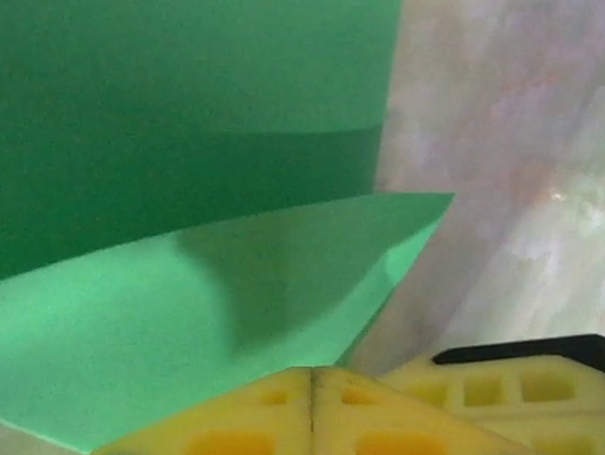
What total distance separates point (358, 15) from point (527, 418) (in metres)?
0.077

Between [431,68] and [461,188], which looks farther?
[461,188]

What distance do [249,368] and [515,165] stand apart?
0.095m

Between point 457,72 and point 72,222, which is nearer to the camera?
point 72,222

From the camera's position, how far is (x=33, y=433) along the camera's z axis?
0.266 ft

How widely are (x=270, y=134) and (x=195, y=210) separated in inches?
0.69

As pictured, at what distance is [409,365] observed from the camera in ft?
0.438

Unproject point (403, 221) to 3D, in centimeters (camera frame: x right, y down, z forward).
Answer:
(2.0, -0.1, 11.7)

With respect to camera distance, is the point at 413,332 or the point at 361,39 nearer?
the point at 361,39

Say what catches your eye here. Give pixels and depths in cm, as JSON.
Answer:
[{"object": "paper", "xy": [111, 27], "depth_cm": 7.1}]

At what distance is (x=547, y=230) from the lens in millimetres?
189

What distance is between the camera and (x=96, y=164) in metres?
0.075

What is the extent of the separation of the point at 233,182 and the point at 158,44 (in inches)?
0.98

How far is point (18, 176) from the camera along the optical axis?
0.069 metres

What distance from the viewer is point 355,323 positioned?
0.122 metres

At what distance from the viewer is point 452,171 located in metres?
0.137

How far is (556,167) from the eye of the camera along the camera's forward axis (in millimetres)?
178

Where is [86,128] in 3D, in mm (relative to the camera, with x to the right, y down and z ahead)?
(-27, -12, 73)
